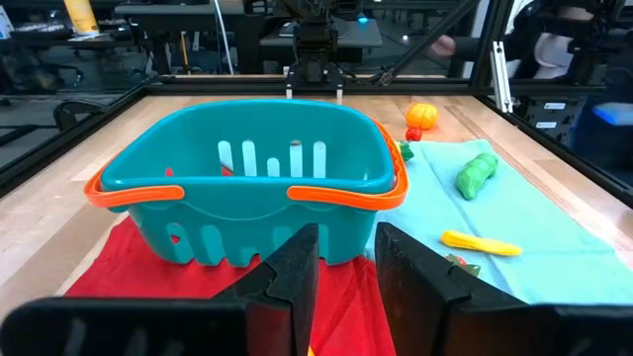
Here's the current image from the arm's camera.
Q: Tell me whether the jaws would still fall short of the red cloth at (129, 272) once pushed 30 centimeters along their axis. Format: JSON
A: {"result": false}
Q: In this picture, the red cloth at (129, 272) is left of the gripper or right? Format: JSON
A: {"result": "left"}
